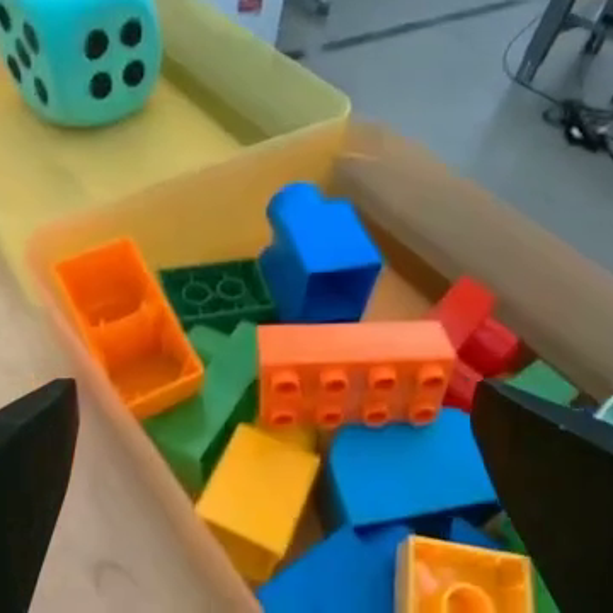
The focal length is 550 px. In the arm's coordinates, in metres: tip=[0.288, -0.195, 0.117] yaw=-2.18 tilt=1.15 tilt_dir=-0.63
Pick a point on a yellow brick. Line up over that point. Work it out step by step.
Yellow brick: pixel (252, 501)
Spot straight below the gripper: (238, 591)
Offset right in the picture ≈ 0.003 m
Offset up in the picture ≈ 0.019 m
Picture right, in the arm's axes = (cos(yaw), sin(yaw)) = (cos(-2.18), sin(-2.18)) = (-0.572, -0.820)
Picture up, in the arm's axes = (-sin(yaw), cos(yaw)) = (0.820, -0.572)
Move = offset right × picture right + offset up × picture up = 0.003 × (-0.572, -0.820) + 0.019 × (0.820, -0.572) = (0.014, -0.013) m
Goal = tip + move = (0.288, -0.195) + (0.014, -0.013) = (0.302, -0.208) m
Distance to move = √(0.014² + (-0.013)²) = 0.019 m
Lined up before moving (within 0.02 m)? 0.019 < 0.02, so yes
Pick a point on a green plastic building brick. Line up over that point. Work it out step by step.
Green plastic building brick: pixel (218, 295)
Spot straight below the gripper: (238, 591)
Offset right in the picture ≈ -0.009 m
Offset up in the picture ≈ 0.117 m
Picture right, in the arm's axes = (cos(yaw), sin(yaw)) = (cos(-2.18), sin(-2.18)) = (-0.572, -0.820)
Picture up, in the arm's axes = (-sin(yaw), cos(yaw)) = (0.820, -0.572)
Move = offset right × picture right + offset up × picture up = -0.009 × (-0.572, -0.820) + 0.117 × (0.820, -0.572) = (0.101, -0.060) m
Goal = tip + move = (0.288, -0.195) + (0.101, -0.060) = (0.389, -0.255) m
Distance to move = √(0.101² + (-0.060)²) = 0.117 m
Lined up before moving (within 0.02 m)? 0.117 ≥ 0.02, so no
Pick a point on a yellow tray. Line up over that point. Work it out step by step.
Yellow tray: pixel (237, 103)
Spot straight below the gripper: (238, 591)
Offset right in the picture ≈ -0.001 m
Offset up in the picture ≈ 0.283 m
Picture right, in the arm's axes = (cos(yaw), sin(yaw)) = (cos(-2.18), sin(-2.18)) = (-0.572, -0.820)
Picture up, in the arm's axes = (-sin(yaw), cos(yaw)) = (0.820, -0.572)
Move = offset right × picture right + offset up × picture up = -0.001 × (-0.572, -0.820) + 0.283 × (0.820, -0.572) = (0.233, -0.161) m
Goal = tip + move = (0.288, -0.195) + (0.233, -0.161) = (0.521, -0.356) m
Distance to move = √(0.233² + (-0.161)²) = 0.283 m
Lined up before moving (within 0.02 m)? 0.283 ≥ 0.02, so no
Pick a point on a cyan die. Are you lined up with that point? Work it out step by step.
Cyan die: pixel (79, 45)
Spot straight below the gripper: (238, 591)
Offset right in the picture ≈ -0.096 m
Offset up in the picture ≈ 0.267 m
Picture right, in the arm's axes = (cos(yaw), sin(yaw)) = (cos(-2.18), sin(-2.18)) = (-0.572, -0.820)
Picture up, in the arm's axes = (-sin(yaw), cos(yaw)) = (0.820, -0.572)
Move = offset right × picture right + offset up × picture up = -0.096 × (-0.572, -0.820) + 0.267 × (0.820, -0.572) = (0.274, -0.074) m
Goal = tip + move = (0.288, -0.195) + (0.274, -0.074) = (0.562, -0.269) m
Distance to move = √(0.274² + (-0.074)²) = 0.284 m
Lined up (within 0.02 m)? 0.284 ≥ 0.02, so no
